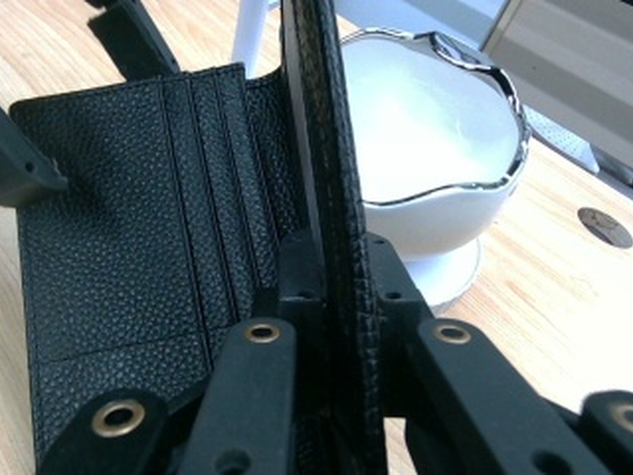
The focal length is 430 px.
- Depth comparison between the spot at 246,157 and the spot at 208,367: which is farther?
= spot at 246,157
